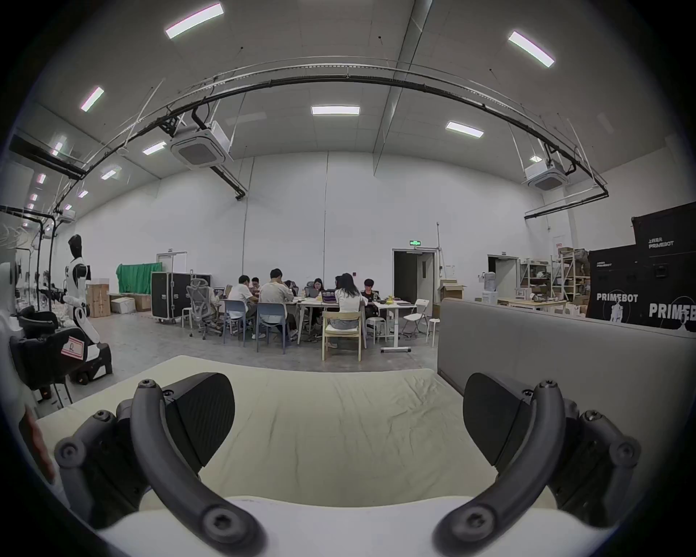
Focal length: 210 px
Operator: What distance is point <513, 268> from the camera at?
Robot: The range from the camera to point <513, 268> is 6.80 m.
Operator: Measure how far point <393, 143> and point <454, 182> are from each other.
Robot: The 3D distance between point <393, 143> and point <454, 182> comes to 2.68 m.
Operator: Say the depth of point <422, 356>.
Robot: Seen from the camera, point <422, 356> lies at a depth of 2.91 m.
Operator: If I'm looking through this camera, how far away is point <505, 223>?
Robot: The distance from the camera to point <505, 223> is 6.51 m.
Operator: Of point <327, 293> and point <454, 182>, is the latter farther from the camera? Return a boolean.
Robot: true
Operator: Quick one: depth of point <258, 304>?
Robot: Relative to the camera, point <258, 304> sits at a depth of 3.00 m.
Operator: Looking at this photo, what's the depth of point <393, 143>?
Robot: The range from the camera to point <393, 143> is 5.69 m.
